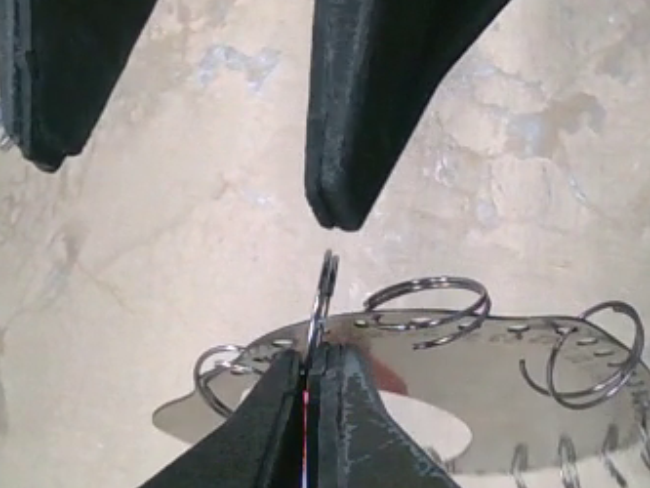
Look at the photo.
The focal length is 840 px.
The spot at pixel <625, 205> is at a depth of 37.3 centimeters.
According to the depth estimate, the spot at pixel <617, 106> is 39.0 centimeters from the camera.
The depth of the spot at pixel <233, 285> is 44.6 centimeters.
